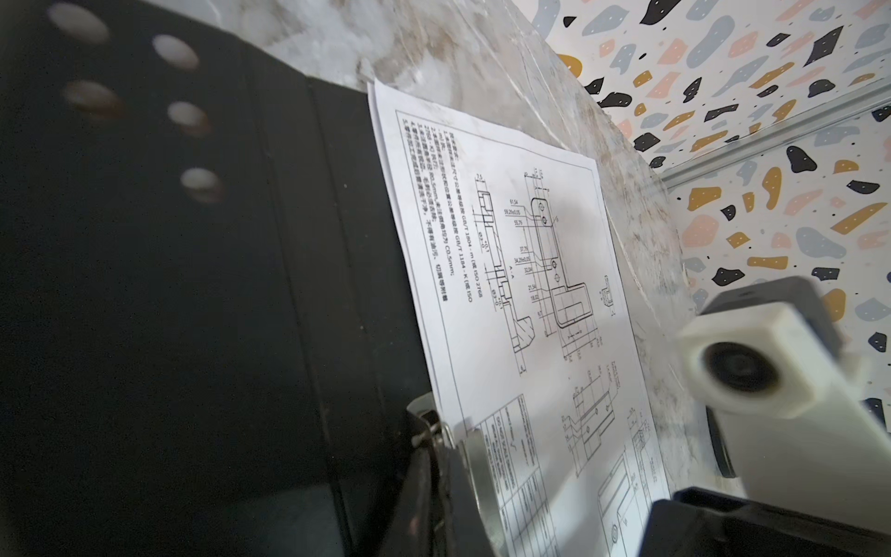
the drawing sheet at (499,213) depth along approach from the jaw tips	9.5 centimeters.
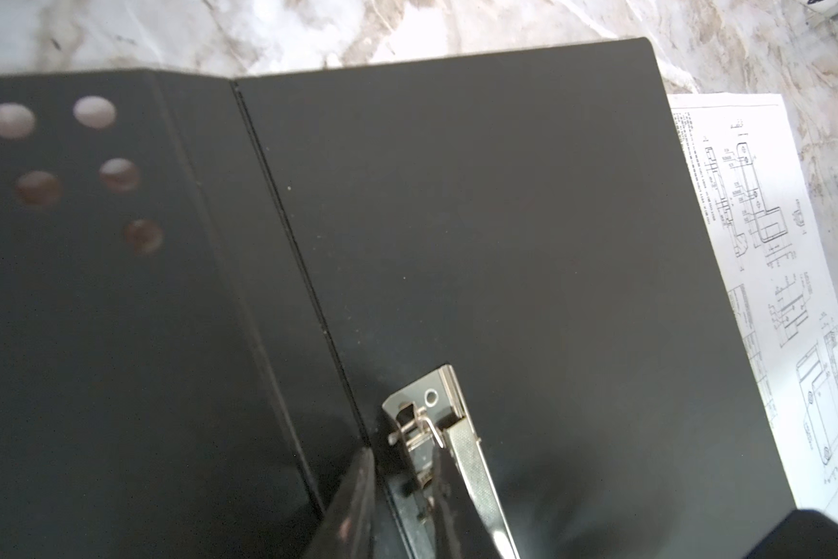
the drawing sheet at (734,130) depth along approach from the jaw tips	19.7 centimeters.
